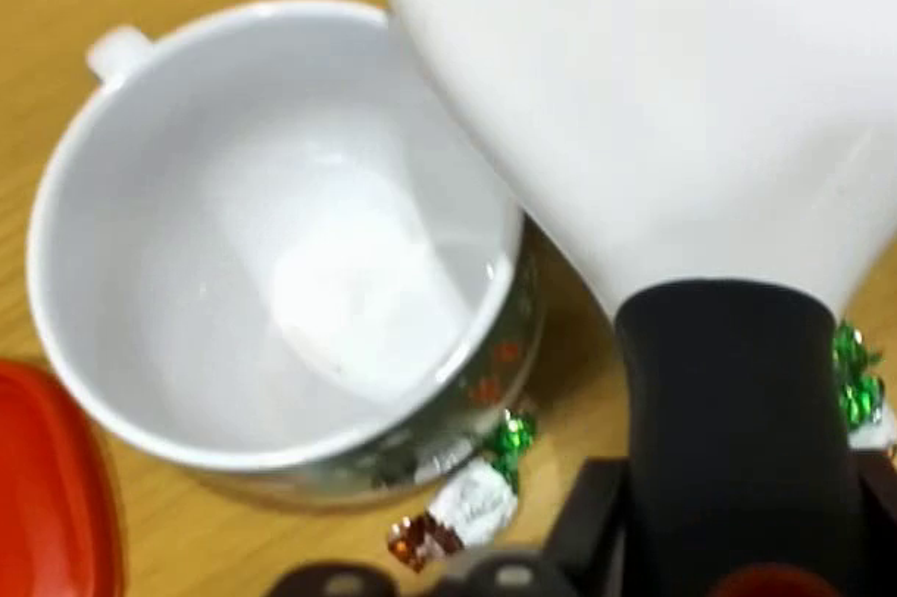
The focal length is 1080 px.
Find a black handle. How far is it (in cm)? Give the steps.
Pixel: (743, 472)
Edges: (630, 483), (856, 479)
Apparent size = √((856 - 630)² + (483 - 479)²) = 226 px
Actual size ≈ 3.1 cm
Distance = focal length × actual size / apparent size = 1080 × 3.1 / 226 = 14.8 cm
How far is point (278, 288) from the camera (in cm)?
32.7
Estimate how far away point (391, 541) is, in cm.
30.5
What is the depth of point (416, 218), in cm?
32.4
